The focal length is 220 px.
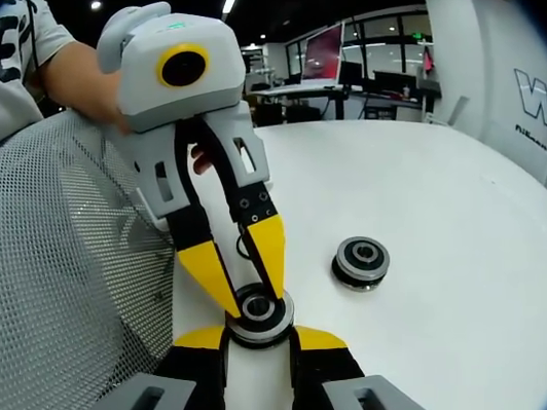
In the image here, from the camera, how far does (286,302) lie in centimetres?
12.1

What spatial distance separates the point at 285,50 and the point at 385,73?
293.3 cm

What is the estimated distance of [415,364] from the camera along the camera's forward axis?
87mm

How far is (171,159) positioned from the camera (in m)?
0.112

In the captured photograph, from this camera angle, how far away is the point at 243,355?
108mm

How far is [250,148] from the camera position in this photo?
13.0 cm

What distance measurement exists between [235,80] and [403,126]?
70.7cm

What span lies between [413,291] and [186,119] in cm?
20.3

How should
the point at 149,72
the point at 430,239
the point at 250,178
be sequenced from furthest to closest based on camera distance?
the point at 430,239 > the point at 250,178 > the point at 149,72

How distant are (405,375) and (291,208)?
0.191 meters

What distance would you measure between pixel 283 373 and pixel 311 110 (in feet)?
7.619

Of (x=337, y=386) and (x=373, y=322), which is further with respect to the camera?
(x=373, y=322)

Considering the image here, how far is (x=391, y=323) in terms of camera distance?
0.116 meters

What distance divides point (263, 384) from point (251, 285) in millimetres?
65

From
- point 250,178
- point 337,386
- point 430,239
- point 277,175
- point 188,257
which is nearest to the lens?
point 337,386

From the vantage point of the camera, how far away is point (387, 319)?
0.119m

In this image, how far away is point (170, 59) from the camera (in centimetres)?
7.2

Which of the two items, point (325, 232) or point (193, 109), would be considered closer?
point (193, 109)

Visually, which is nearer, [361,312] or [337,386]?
[337,386]

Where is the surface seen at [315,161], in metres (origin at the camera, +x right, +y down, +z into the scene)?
(0.067, -0.069, 0.339)

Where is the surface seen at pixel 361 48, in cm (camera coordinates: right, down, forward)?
(160.2, -280.0, 290.8)

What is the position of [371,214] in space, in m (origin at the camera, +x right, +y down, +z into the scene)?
(0.106, 0.009, 0.218)

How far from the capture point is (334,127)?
1.755ft
